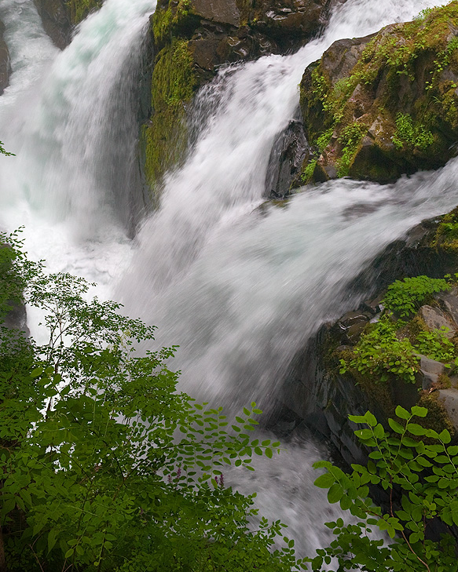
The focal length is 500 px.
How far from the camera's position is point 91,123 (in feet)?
34.9

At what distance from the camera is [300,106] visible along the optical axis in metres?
6.86

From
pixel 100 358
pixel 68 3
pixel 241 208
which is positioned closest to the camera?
pixel 100 358

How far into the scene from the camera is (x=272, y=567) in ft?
8.24

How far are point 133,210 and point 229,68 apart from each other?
134 inches

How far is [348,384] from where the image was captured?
163 inches

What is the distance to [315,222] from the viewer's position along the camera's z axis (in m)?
5.59

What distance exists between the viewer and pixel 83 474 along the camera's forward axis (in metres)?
2.29

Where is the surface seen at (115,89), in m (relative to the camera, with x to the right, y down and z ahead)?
(-2.36, -4.11, 10.22)

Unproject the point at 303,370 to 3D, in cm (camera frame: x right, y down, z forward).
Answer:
(69, 78, 473)

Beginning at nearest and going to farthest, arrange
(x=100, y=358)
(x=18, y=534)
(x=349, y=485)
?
(x=349, y=485) → (x=18, y=534) → (x=100, y=358)

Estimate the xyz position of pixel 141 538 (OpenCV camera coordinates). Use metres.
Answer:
(-0.42, 1.20, 2.43)

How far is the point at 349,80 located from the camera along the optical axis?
247 inches

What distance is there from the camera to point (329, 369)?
4391mm

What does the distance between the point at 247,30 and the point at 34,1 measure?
41.6ft

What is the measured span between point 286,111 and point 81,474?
6.10 m

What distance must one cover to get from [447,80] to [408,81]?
47cm

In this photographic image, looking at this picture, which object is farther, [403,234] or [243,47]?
[243,47]

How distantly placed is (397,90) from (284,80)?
7.42ft

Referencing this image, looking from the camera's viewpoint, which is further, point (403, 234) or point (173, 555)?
point (403, 234)

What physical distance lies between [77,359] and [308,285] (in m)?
2.33

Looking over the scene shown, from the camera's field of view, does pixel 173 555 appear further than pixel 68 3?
No

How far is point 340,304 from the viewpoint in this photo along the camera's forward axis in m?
4.73
